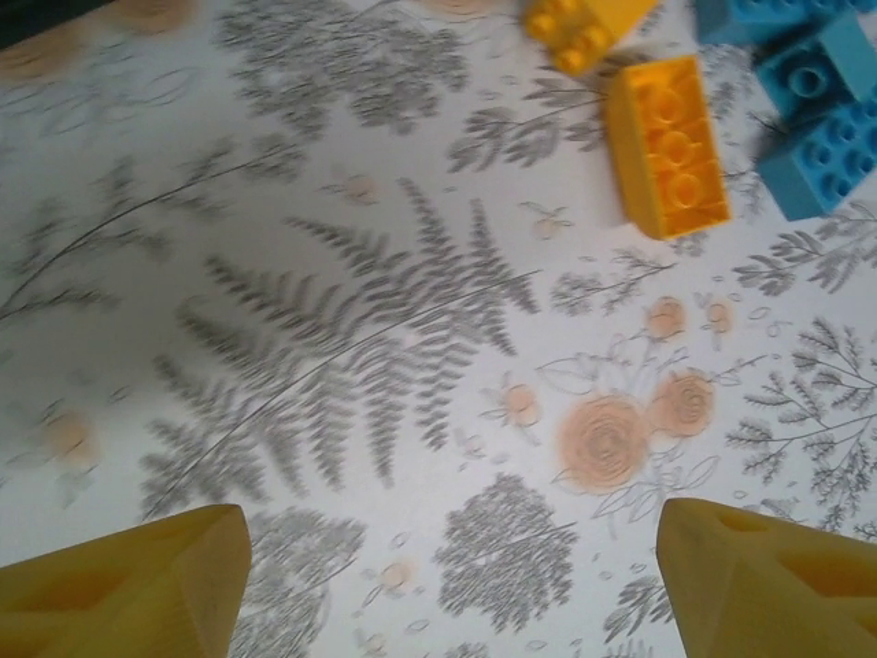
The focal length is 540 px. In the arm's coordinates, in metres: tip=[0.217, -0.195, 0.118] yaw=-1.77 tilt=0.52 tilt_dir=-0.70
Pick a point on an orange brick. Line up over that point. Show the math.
Orange brick: pixel (666, 147)
Going straight down, the gripper lands at: (373, 425)
Error right in the picture ≈ 0.110 m
Error up in the picture ≈ 0.104 m
Picture right, in the arm's axes = (cos(yaw), sin(yaw)) = (cos(-1.77), sin(-1.77)) = (-0.198, -0.980)
Picture up, in the arm's axes = (-sin(yaw), cos(yaw)) = (0.980, -0.198)
Move = error right · picture right + error up · picture up = 0.110 · (-0.198, -0.980) + 0.104 · (0.980, -0.198) = (0.080, -0.128) m
New position = tip + move = (0.217, -0.195) + (0.080, -0.128) = (0.297, -0.323) m
Distance to move = √(0.080² + (-0.128)²) = 0.151 m
Lined up before moving (within 0.02 m)? 0.151 ≥ 0.02, so no
